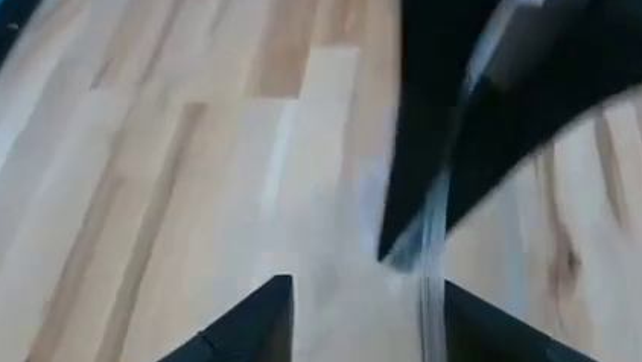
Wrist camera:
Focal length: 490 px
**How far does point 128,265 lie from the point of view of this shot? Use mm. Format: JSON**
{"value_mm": 302}

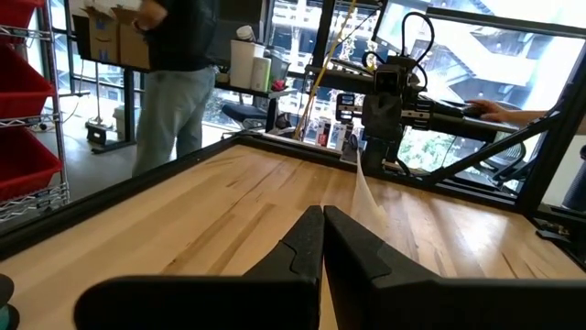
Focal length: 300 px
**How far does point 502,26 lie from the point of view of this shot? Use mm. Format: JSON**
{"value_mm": 2231}

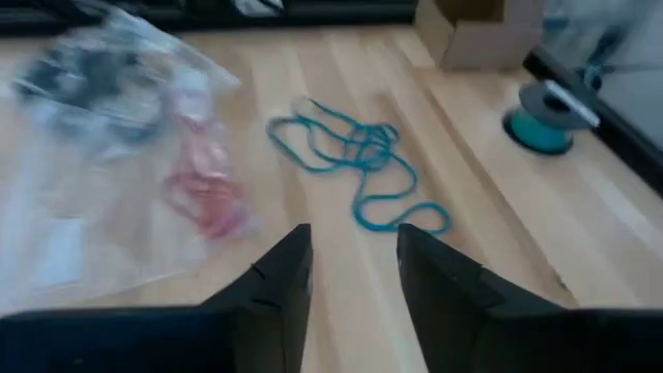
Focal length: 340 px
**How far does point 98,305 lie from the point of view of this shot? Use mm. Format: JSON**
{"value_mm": 193}

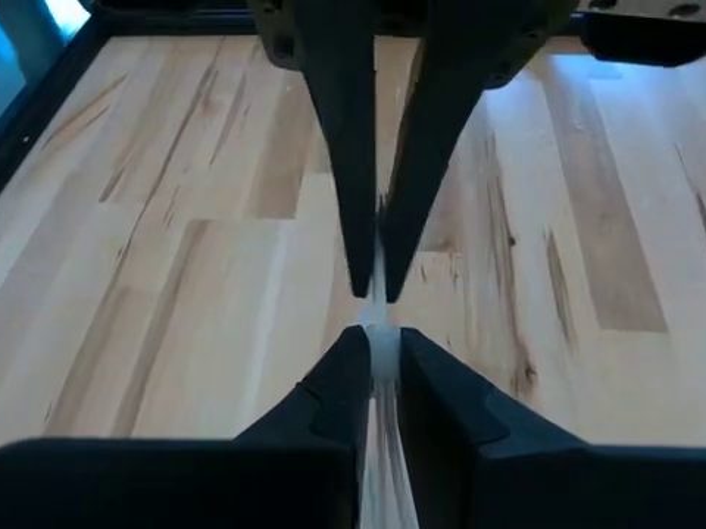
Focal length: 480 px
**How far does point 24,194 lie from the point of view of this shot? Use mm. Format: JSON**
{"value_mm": 417}

